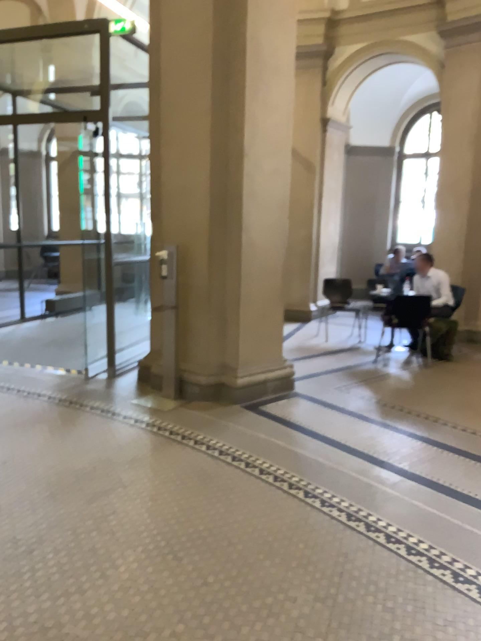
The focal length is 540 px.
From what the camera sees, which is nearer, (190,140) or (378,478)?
(378,478)

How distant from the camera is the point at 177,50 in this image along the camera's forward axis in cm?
445

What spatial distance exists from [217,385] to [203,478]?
1.52 meters

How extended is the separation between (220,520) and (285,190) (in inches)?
117

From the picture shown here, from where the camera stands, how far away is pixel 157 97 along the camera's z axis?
15.2 ft

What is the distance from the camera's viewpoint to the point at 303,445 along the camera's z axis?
378 cm

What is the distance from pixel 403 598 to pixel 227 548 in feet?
2.64

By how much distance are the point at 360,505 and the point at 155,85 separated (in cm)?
373

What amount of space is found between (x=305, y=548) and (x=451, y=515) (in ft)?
2.91

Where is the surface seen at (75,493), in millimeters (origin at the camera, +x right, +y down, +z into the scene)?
(-937, 984, 3041)

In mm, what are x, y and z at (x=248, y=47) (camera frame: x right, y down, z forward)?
(51, -2140, 4262)

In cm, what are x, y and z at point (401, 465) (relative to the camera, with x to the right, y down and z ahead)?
(103, 95, 350)

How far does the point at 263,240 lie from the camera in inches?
183

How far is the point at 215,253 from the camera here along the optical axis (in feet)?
15.1

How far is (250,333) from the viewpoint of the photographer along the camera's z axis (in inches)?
187

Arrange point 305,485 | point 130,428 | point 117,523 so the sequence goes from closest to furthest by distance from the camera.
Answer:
point 117,523 < point 305,485 < point 130,428

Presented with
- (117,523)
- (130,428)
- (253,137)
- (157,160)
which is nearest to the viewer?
(117,523)

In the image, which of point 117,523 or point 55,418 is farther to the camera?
point 55,418

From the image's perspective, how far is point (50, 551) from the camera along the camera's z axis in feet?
8.22

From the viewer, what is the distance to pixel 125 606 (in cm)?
216

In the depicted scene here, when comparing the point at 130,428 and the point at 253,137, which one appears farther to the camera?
the point at 253,137

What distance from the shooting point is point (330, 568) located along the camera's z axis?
2439 millimetres

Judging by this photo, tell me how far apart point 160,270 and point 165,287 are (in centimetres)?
17
